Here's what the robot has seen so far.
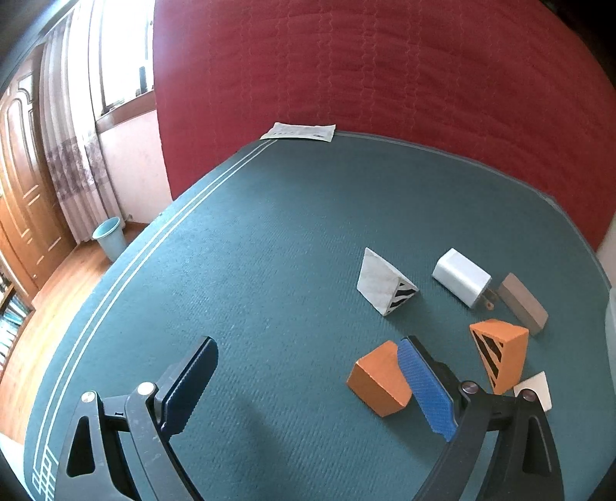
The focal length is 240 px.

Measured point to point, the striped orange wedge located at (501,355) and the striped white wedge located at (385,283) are 0.091 metres apart.
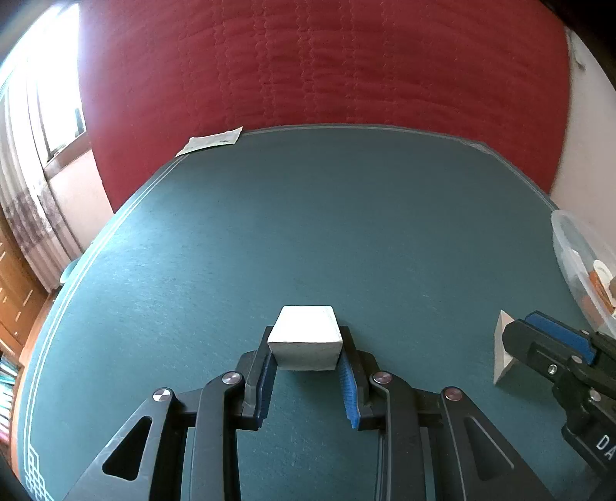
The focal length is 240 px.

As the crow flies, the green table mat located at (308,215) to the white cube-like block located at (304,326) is 0.141 metres.
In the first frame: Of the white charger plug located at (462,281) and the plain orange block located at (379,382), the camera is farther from the white charger plug.
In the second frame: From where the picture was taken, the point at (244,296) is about 0.159 metres away.
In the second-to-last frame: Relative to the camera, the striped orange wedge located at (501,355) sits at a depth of 0.104 metres.
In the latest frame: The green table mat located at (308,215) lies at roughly 0.220 metres from the camera.
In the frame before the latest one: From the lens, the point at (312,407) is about 0.111 metres away.
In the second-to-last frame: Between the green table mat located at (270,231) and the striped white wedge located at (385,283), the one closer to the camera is the striped white wedge.
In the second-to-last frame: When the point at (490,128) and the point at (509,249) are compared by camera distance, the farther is the point at (490,128).
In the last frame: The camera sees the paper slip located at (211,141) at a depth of 0.431 metres.
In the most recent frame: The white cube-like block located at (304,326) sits 0.102 metres from the camera.
